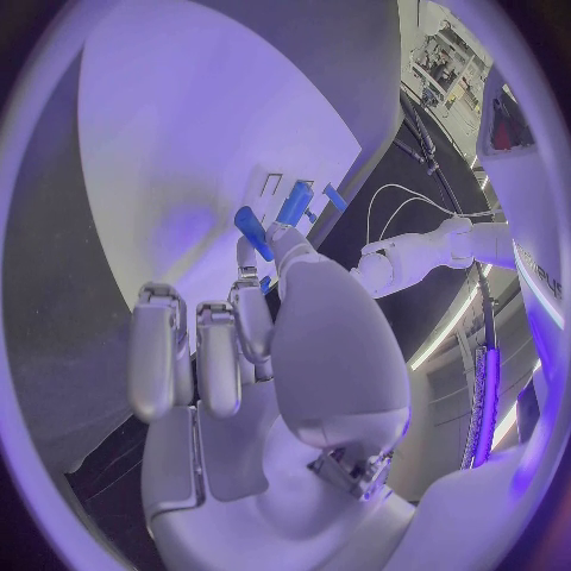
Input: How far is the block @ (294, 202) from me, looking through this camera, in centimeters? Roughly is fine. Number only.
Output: 15
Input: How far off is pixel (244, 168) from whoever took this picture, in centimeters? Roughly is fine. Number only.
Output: 11
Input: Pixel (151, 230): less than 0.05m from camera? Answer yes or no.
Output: no
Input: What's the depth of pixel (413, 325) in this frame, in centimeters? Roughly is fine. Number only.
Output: 82
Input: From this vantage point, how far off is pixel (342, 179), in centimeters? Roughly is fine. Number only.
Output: 30
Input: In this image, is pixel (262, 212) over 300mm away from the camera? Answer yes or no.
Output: no
